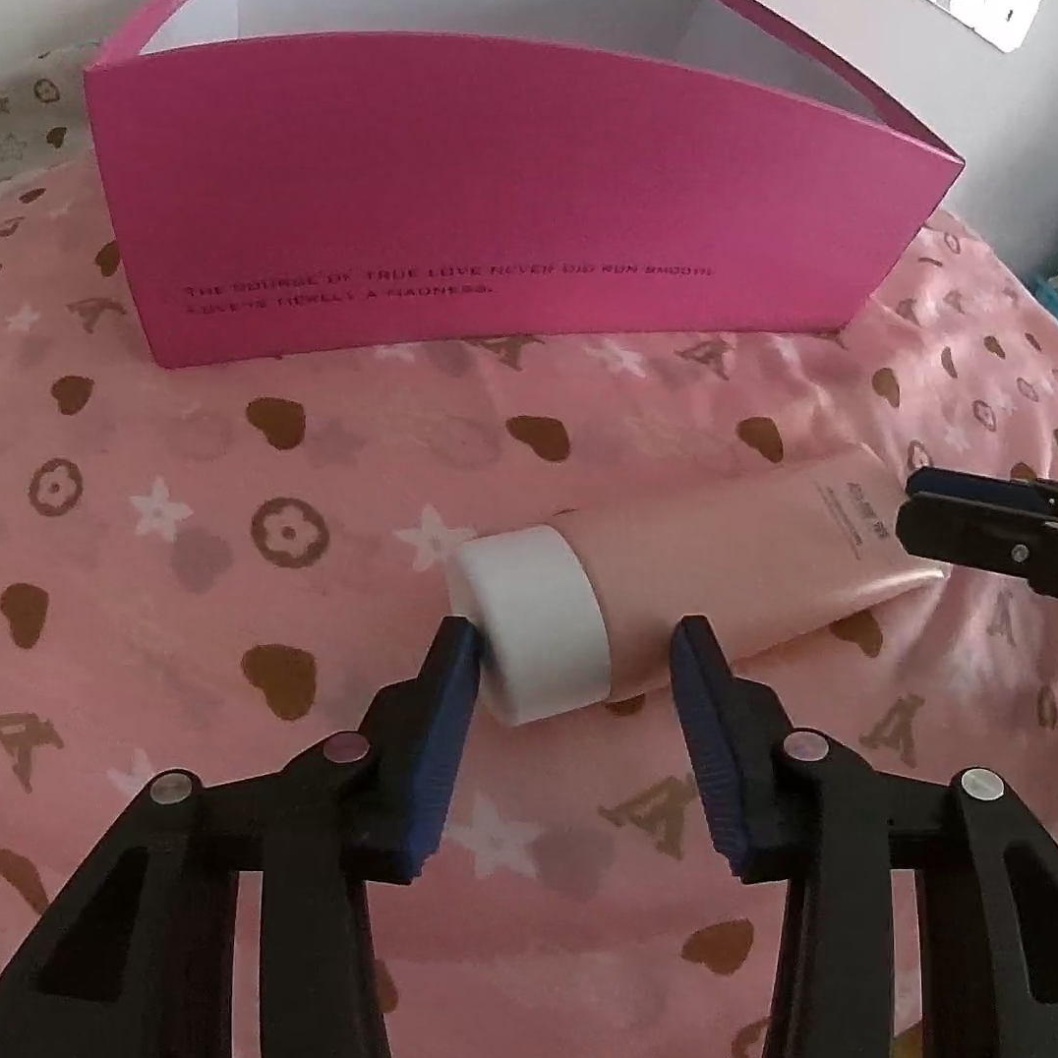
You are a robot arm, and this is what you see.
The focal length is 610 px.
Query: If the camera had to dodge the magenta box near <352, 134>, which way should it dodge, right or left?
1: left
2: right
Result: 2: right
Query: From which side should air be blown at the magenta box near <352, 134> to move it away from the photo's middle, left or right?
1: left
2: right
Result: 2: right
